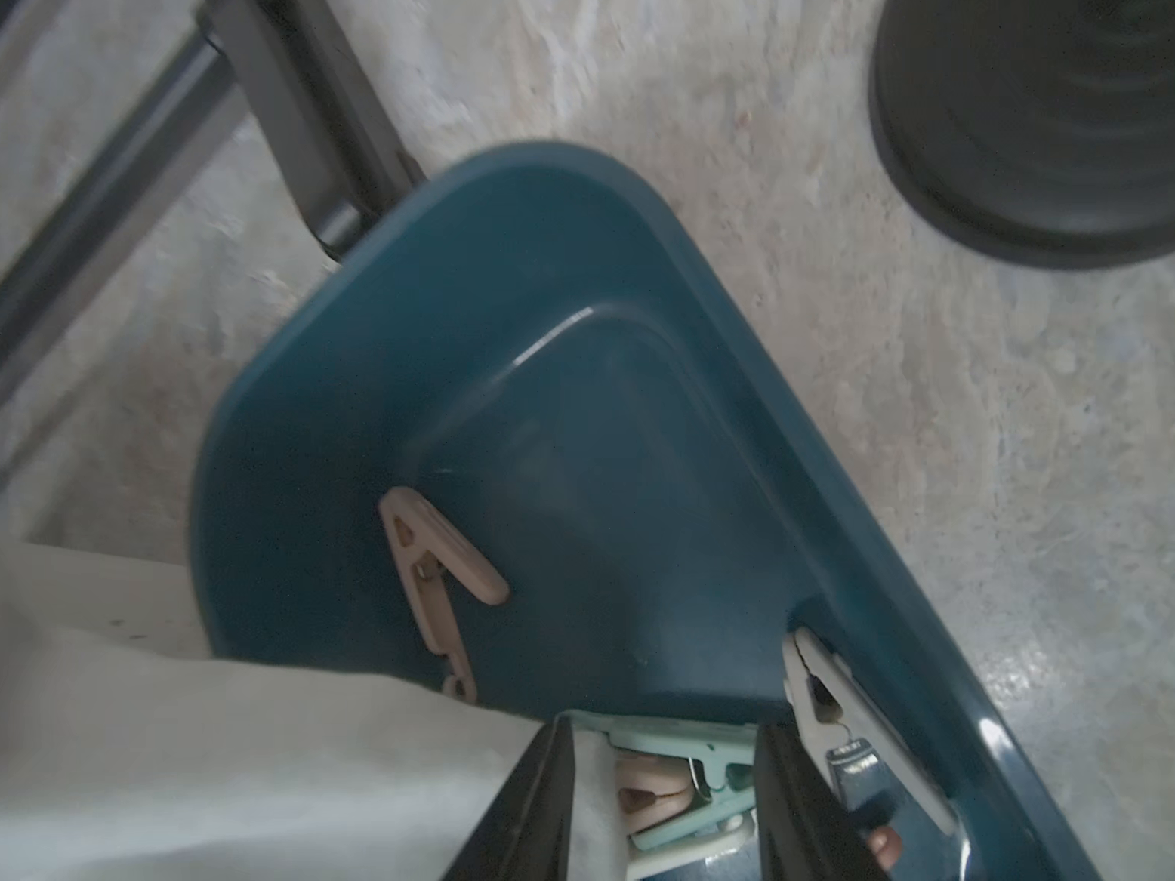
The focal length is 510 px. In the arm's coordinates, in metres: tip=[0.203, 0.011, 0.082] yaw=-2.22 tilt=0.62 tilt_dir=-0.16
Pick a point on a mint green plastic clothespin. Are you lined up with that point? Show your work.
Mint green plastic clothespin: at (712, 743)
Going straight down, the gripper lands at: (736, 645)
Error right in the picture ≈ -0.005 m
Error up in the picture ≈ -0.024 m
Picture right, in the arm's axes = (cos(yaw), sin(yaw)) = (cos(-2.22), sin(-2.22)) = (-0.605, -0.797)
Picture up, in the arm's axes = (-sin(yaw), cos(yaw)) = (0.797, -0.605)
Move = error right × picture right + error up × picture up = -0.005 × (-0.605, -0.797) + (-0.024) × (0.797, -0.605) = (-0.016, 0.019) m
Target = tip + move = (0.203, 0.011) + (-0.016, 0.019) = (0.187, 0.030) m
Length of the move = √((-0.016)² + 0.019²) = 0.025 m
Lined up (within 0.02 m)? 0.025 ≥ 0.02, so no
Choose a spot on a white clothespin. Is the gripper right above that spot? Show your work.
White clothespin: at (838, 716)
Going straight down, the gripper lands at: (736, 645)
Error right in the picture ≈ 0.030 m
Error up in the picture ≈ -0.012 m
Picture right, in the arm's axes = (cos(yaw), sin(yaw)) = (cos(-2.22), sin(-2.22)) = (-0.605, -0.797)
Picture up, in the arm's axes = (-sin(yaw), cos(yaw)) = (0.797, -0.605)
Move = error right × picture right + error up × picture up = 0.030 × (-0.605, -0.797) + (-0.012) × (0.797, -0.605) = (-0.028, -0.017) m
Target = tip + move = (0.203, 0.011) + (-0.028, -0.017) = (0.175, -0.006) m
Length of the move = √((-0.028)² + (-0.017)²) = 0.033 m
Lined up (within 0.02 m)? 0.033 ≥ 0.02, so no
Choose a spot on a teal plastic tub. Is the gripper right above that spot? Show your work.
Teal plastic tub: at (526, 363)
Going straight down, the gripper lands at: (736, 645)
Error right in the picture ≈ -0.076 m
Error up in the picture ≈ 0.088 m
Picture right, in the arm's axes = (cos(yaw), sin(yaw)) = (cos(-2.22), sin(-2.22)) = (-0.605, -0.797)
Picture up, in the arm's axes = (-sin(yaw), cos(yaw)) = (0.797, -0.605)
Move = error right × picture right + error up × picture up = -0.076 × (-0.605, -0.797) + 0.088 × (0.797, -0.605) = (0.116, 0.007) m
Target = tip + move = (0.203, 0.011) + (0.116, 0.007) = (0.319, 0.018) m
Length of the move = √(0.116² + 0.007²) = 0.116 m
Lined up (within 0.02 m)? 0.116 ≥ 0.02, so no
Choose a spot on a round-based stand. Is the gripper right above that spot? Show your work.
Round-based stand: at (1095, 115)
Going straight down, the gripper lands at: (736, 645)
Error right in the picture ≈ 0.094 m
Error up in the picture ≈ 0.134 m
Picture right, in the arm's axes = (cos(yaw), sin(yaw)) = (cos(-2.22), sin(-2.22)) = (-0.605, -0.797)
Picture up, in the arm's axes = (-sin(yaw), cos(yaw)) = (0.797, -0.605)
Move = error right × picture right + error up × picture up = 0.094 × (-0.605, -0.797) + 0.134 × (0.797, -0.605) = (0.050, -0.156) m
Target = tip + move = (0.203, 0.011) + (0.050, -0.156) = (0.253, -0.145) m
Length of the move = √(0.050² + (-0.156)²) = 0.164 m
Lined up (within 0.02 m)? 0.164 ≥ 0.02, so no
